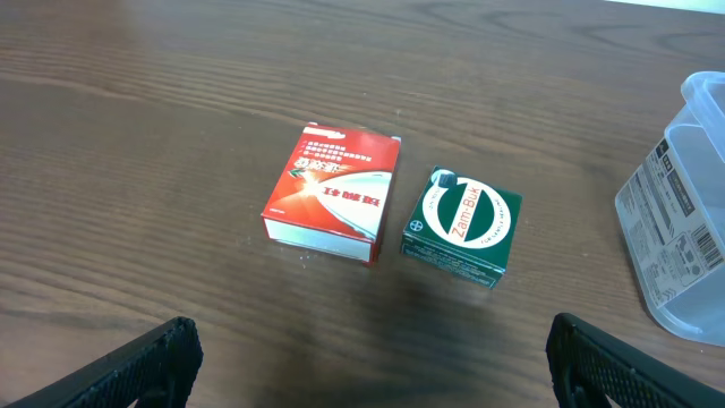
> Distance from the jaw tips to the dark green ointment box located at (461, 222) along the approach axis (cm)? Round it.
13 centimetres.
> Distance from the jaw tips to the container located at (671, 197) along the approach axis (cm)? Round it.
11 centimetres.
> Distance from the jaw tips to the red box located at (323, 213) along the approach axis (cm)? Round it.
13 centimetres.
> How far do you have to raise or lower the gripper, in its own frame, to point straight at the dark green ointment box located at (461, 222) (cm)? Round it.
Down 4 centimetres.
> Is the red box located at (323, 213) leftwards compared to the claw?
Yes.
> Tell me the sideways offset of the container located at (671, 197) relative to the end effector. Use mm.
Right 171 millimetres.
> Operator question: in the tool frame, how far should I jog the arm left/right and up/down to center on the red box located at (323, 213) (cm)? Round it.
Left 2 centimetres; down 3 centimetres.
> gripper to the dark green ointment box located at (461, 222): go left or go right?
Right.
